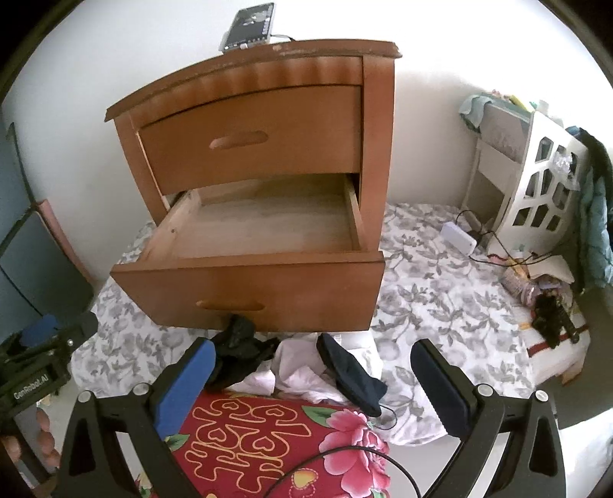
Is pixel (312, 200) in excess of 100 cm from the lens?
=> no
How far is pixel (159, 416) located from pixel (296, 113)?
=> approx. 36 cm
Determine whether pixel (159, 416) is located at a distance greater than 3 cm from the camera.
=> yes
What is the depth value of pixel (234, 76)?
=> approx. 23 cm
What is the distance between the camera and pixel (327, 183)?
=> approx. 48 cm
